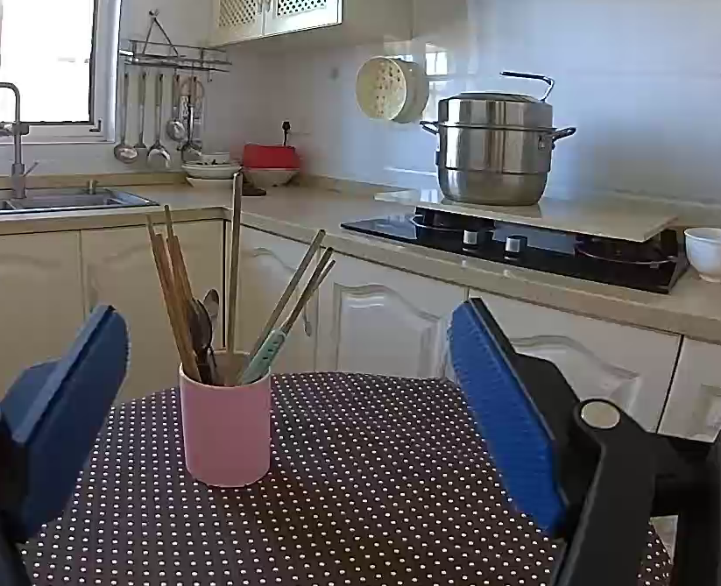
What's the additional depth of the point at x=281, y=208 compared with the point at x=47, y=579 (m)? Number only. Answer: 1.21
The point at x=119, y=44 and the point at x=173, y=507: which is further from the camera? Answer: point at x=119, y=44
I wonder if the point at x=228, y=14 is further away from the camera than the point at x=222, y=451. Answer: yes
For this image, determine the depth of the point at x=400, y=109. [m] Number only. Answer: 1.66
